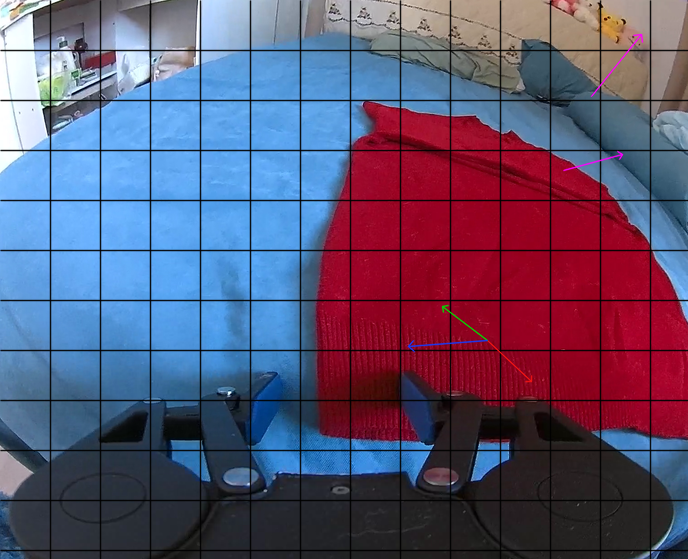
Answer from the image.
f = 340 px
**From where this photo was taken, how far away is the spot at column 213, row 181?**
Roughly 10.0 in

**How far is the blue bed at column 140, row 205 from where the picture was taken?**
Roughly 8.7 in

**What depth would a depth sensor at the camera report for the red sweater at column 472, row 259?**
Roughly 8.9 in

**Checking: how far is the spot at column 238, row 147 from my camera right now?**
Roughly 12.1 in

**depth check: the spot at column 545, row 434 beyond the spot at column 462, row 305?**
No

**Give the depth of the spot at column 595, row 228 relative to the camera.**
Roughly 13.0 in

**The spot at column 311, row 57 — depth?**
Roughly 30.1 in

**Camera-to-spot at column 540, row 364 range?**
Roughly 6.4 in

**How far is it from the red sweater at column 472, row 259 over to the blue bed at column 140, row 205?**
Roughly 10.0 in

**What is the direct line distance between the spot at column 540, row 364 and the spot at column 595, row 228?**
Roughly 11.2 in

